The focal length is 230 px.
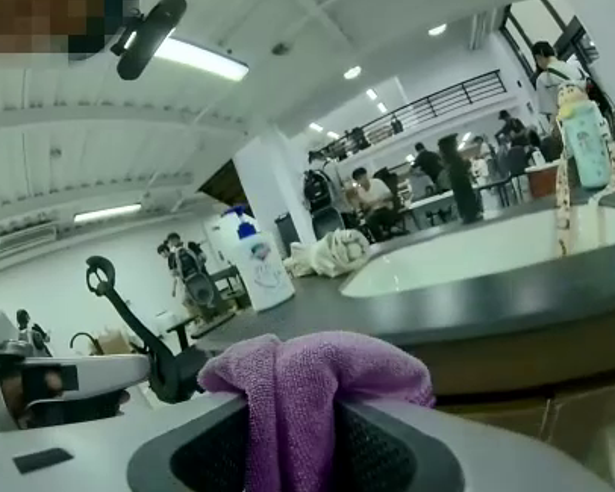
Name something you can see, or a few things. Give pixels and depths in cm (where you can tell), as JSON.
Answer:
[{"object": "brown cabinet doors", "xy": [597, 398]}, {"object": "cloth", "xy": [302, 435], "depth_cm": 7.2}]

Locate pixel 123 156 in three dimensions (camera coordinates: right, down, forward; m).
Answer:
(-2.502, -1.320, 2.600)

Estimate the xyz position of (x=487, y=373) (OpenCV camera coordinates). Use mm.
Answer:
(127, 83, 122)

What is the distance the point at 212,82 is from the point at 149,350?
2.76m

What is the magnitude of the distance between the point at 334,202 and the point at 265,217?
6.473ft

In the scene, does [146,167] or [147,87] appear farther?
[146,167]

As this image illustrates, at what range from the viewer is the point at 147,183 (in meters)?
3.45

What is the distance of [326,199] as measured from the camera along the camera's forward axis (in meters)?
2.16

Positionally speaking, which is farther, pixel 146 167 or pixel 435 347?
pixel 146 167

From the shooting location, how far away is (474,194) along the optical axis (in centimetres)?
42.3

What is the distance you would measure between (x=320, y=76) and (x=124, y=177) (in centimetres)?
325.8

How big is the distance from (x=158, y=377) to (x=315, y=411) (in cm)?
120.1

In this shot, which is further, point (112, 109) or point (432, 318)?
point (112, 109)

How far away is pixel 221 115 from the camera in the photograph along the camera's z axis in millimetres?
2949

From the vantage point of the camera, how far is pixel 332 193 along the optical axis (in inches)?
84.67

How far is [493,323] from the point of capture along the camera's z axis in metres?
0.12

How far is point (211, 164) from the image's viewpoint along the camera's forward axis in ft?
12.78

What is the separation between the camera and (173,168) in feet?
12.13
